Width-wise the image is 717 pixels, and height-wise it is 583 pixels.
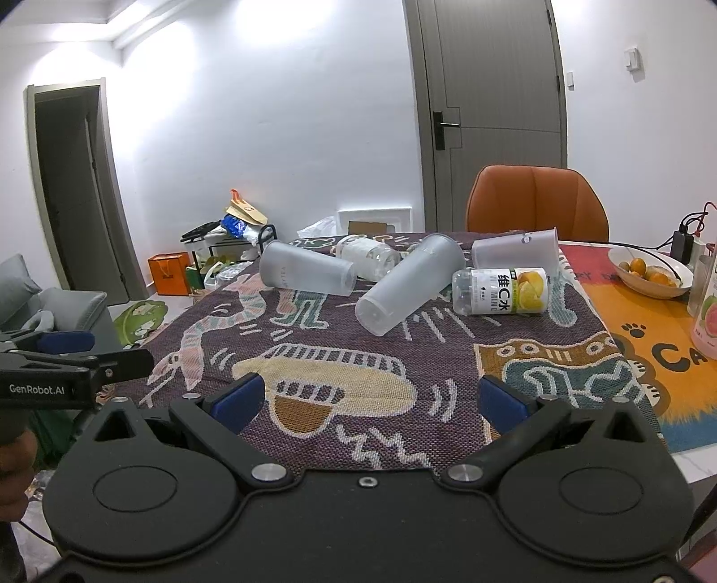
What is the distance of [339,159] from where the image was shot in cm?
189.5

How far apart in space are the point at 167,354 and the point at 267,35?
6.994 ft

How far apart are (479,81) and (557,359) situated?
177.6cm

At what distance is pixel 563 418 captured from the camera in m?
0.073

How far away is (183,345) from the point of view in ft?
1.432

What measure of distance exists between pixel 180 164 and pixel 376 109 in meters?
1.509

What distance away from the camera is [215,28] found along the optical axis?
158.0cm

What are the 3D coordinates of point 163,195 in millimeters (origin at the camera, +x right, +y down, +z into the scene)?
(-1643, -817, 2236)

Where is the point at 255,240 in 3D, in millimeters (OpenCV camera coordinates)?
(-703, -358, 1985)

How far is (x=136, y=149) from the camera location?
208.6cm

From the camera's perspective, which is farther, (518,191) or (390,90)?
(390,90)

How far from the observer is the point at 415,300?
44.7cm

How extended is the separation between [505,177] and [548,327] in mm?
693

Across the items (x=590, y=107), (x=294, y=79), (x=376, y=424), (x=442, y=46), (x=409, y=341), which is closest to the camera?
(x=376, y=424)

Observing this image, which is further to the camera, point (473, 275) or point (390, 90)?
point (390, 90)

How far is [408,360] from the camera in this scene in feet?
1.230

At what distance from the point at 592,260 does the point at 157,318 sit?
257.5cm

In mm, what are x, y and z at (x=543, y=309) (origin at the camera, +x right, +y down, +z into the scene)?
(232, 16, 399)

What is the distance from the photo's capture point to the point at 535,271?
1.300 feet

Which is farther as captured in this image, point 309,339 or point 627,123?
point 627,123

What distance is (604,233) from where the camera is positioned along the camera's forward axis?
81.3 cm

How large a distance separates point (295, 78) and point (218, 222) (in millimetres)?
1125

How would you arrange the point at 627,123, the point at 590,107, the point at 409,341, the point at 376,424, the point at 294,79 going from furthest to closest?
the point at 294,79, the point at 590,107, the point at 627,123, the point at 409,341, the point at 376,424
